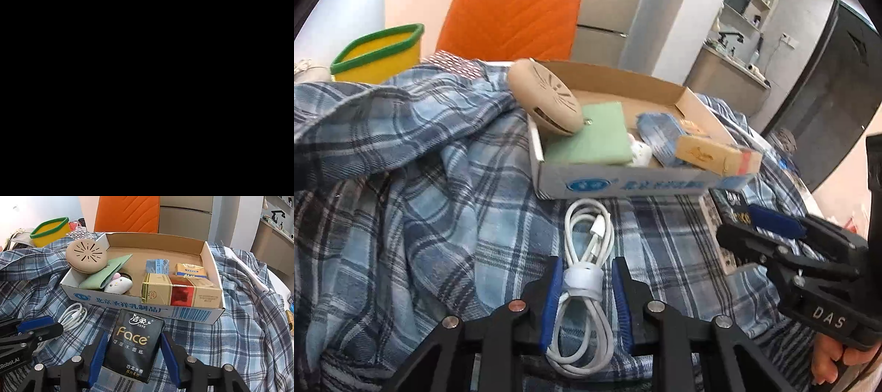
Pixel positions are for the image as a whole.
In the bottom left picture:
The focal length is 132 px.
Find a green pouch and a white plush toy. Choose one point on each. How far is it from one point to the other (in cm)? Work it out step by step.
Green pouch: at (104, 277), depth: about 19.3 cm
White plush toy: at (118, 285), depth: about 19.4 cm
Offset in the image plane: about 2.6 cm
Depth offset = 19.4 - 19.3 = 0.1 cm
Total distance = sqrt(offset in the image plane^2 + depth offset^2) = sqrt(2.6^2 + 0.1^2) = 2.6 cm
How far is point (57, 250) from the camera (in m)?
0.276
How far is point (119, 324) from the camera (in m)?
0.123
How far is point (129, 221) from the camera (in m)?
0.526
